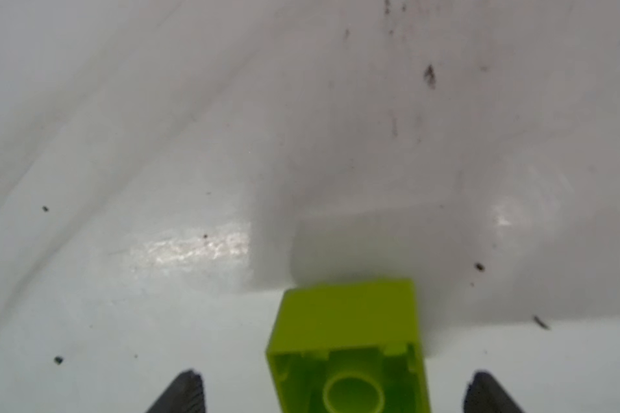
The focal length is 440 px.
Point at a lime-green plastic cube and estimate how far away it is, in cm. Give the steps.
Pixel: (344, 343)
Edges: (275, 387), (423, 367)
Size in pixels = sqrt((423 - 275)**2 + (387 - 367)**2) = 149 px
Real size ~ 3.2 cm
Depth = focal length * real size / size in pixels = 440 * 3.2 / 149 = 9.4 cm
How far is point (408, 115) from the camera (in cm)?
9.4
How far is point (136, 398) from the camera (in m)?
0.131
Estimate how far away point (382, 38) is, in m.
0.090
